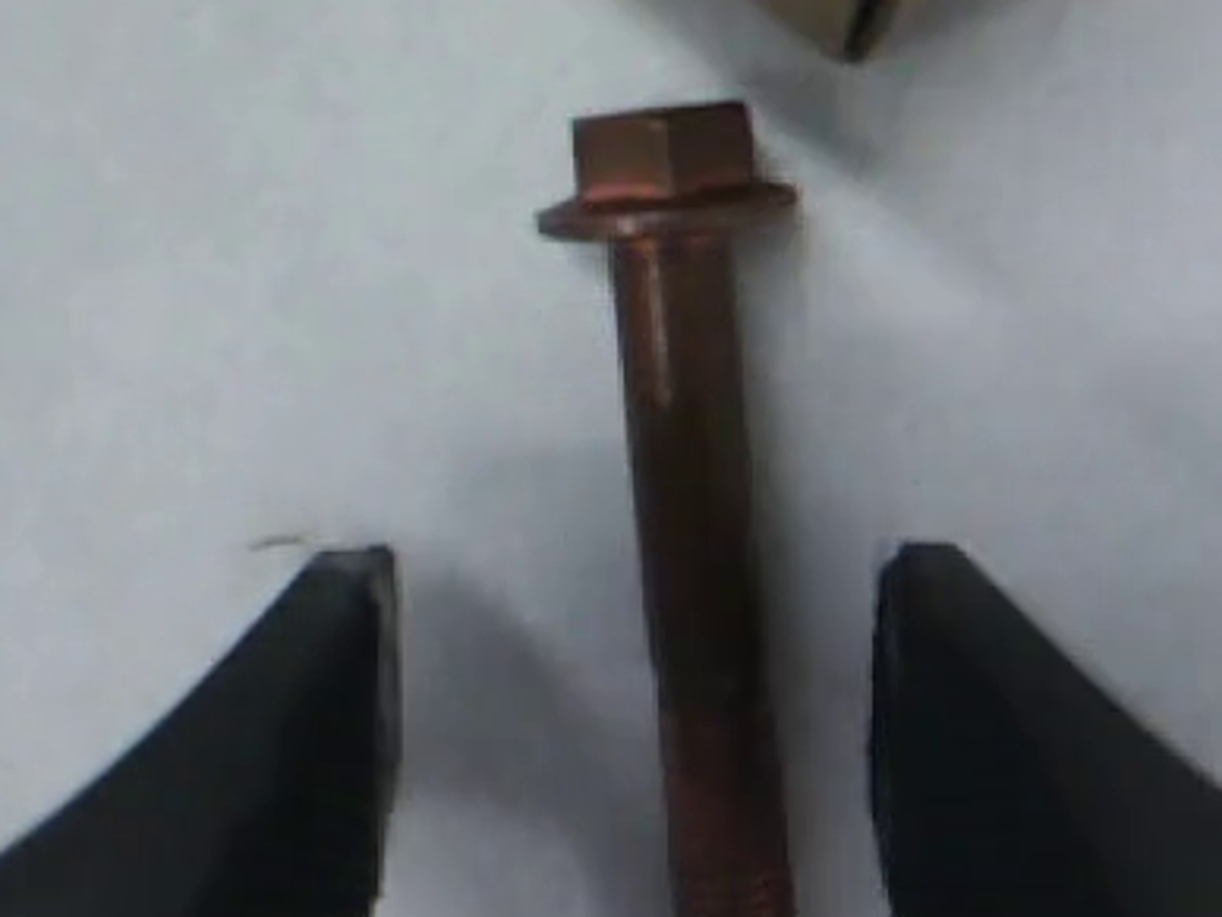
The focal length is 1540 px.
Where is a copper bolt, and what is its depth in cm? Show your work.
Pixel: (688, 594)
Opposite edges: (667, 108), (670, 871)
Apparent size = sqrt((670 - 667)^2 + (871 - 108)^2) = 763 px
Physical size ≈ 6.2 cm
Distance = focal length * physical size / apparent size = 1540 * 6.2 / 763 = 12.5 cm
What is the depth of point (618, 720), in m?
0.130
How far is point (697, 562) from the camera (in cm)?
12.0
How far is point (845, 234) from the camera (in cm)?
12.7
